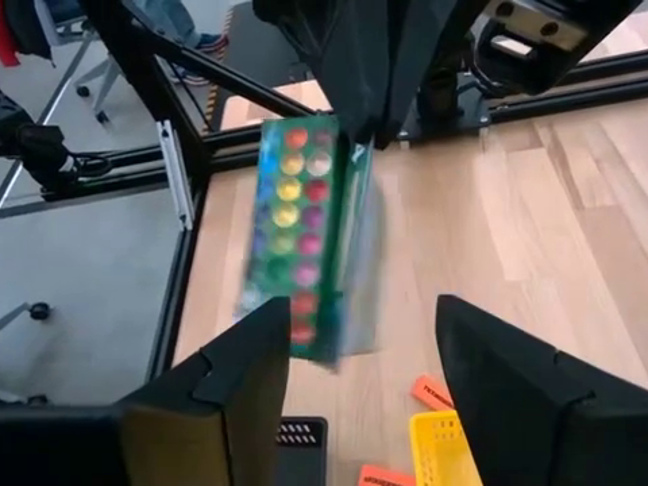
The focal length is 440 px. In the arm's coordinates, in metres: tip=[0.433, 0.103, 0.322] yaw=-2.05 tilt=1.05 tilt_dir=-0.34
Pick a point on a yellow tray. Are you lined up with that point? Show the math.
Yellow tray: pixel (444, 466)
Going straight down, the gripper lands at: (370, 315)
Error right in the picture ≈ 0.011 m
Error up in the picture ≈ 0.028 m, ignoring height (the point only appears below the landing spot because of the viewpoint)
Picture right, in the arm's axes = (cos(yaw), sin(yaw)) = (cos(-2.05), sin(-2.05)) = (-0.461, -0.887)
Picture up, in the arm's axes = (-sin(yaw), cos(yaw)) = (0.887, -0.461)
Move = error right × picture right + error up × picture up = 0.011 × (-0.461, -0.887) + 0.028 × (0.887, -0.461) = (0.020, -0.023) m
New position = tip + move = (0.433, 0.103) + (0.020, -0.023) = (0.453, 0.080) m
Length of the move = √(0.020² + (-0.023)²) = 0.030 m
Lined up (within 0.02 m)? 0.030 ≥ 0.02, so no
